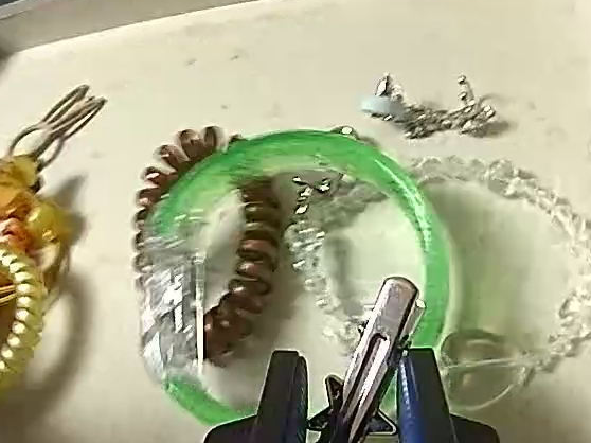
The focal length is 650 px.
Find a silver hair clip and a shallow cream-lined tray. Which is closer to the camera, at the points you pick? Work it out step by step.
Silver hair clip: pixel (384, 104), depth ≈ 18.4 cm
Shallow cream-lined tray: pixel (267, 28), depth ≈ 22.7 cm
Compare the depths: 18.4 < 22.7
Closer: silver hair clip
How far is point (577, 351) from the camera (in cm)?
13.9
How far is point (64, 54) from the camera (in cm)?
26.3
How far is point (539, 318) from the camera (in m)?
0.146
